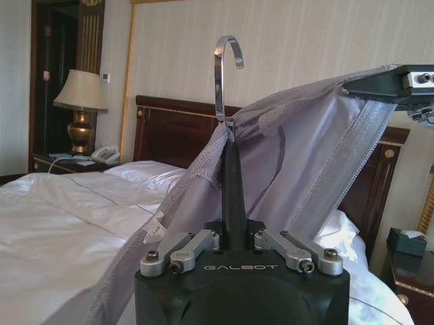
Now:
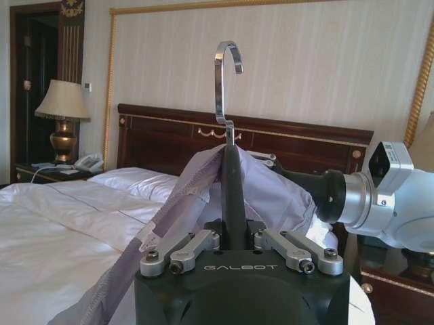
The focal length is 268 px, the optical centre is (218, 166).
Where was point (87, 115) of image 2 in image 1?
[104, 106]
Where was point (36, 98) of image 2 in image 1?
[55, 89]
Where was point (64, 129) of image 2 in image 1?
[82, 120]
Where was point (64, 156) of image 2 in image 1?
[80, 147]
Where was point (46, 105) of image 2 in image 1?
[64, 95]
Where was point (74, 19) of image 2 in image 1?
[95, 9]
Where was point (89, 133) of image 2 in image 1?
[106, 124]
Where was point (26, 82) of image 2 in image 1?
[46, 72]
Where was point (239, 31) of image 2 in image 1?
[265, 21]
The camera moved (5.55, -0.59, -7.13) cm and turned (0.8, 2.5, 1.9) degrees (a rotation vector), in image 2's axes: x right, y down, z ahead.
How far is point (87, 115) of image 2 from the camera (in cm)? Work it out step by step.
Match in image 1: (104, 106)
Lens distortion: small
Without the rotation = (104, 106) rotated by (-0.8, -2.5, -1.9) degrees = (88, 113)
Shift in y = 113 - 115 = -2 px, too small to triangulate
Depth by eye ≈ 244.0 cm
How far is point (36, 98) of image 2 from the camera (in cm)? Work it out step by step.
Match in image 1: (55, 89)
Lens distortion: small
Without the rotation = (55, 89) rotated by (-0.8, -2.5, -1.9) degrees = (37, 97)
Shift in x = 37 - 36 = 1 px, too small to triangulate
Depth by eye ≈ 321.8 cm
